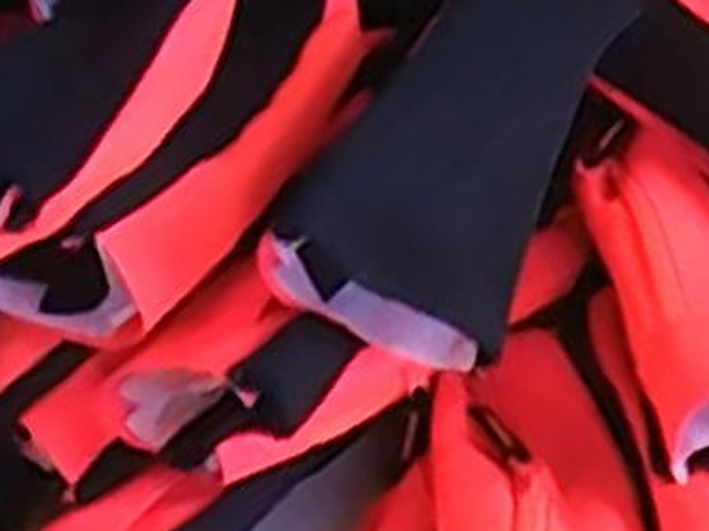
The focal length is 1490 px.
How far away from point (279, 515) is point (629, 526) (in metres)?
0.160

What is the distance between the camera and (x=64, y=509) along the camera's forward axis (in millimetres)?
615

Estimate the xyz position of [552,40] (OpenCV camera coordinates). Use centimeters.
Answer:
(8.0, -9.1, 60.7)

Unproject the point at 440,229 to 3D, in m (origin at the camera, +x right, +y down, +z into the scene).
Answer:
(0.032, -0.014, 0.564)

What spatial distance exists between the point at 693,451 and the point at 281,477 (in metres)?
0.168

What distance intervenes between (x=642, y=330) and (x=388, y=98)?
0.426 feet

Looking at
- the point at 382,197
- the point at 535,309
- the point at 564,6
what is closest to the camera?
the point at 382,197

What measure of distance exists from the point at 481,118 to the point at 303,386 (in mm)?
130

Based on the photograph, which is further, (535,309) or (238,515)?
(535,309)

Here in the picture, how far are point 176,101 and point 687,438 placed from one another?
239mm

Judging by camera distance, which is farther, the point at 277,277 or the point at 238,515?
the point at 238,515

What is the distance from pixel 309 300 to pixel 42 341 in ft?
0.388

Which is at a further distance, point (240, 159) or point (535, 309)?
point (535, 309)

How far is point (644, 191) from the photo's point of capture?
62.6cm

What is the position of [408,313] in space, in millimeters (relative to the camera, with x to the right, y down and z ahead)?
(20, 18, 566)

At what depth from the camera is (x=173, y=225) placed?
600 mm

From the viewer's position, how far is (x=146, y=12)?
0.630 meters

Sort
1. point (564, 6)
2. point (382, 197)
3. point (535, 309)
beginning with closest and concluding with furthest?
point (382, 197) → point (564, 6) → point (535, 309)

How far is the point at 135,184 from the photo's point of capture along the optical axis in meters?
0.578

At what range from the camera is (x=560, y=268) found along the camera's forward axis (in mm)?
707

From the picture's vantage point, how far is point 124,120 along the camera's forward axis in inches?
22.29

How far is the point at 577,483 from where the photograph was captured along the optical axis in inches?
24.96

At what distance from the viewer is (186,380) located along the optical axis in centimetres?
58.1
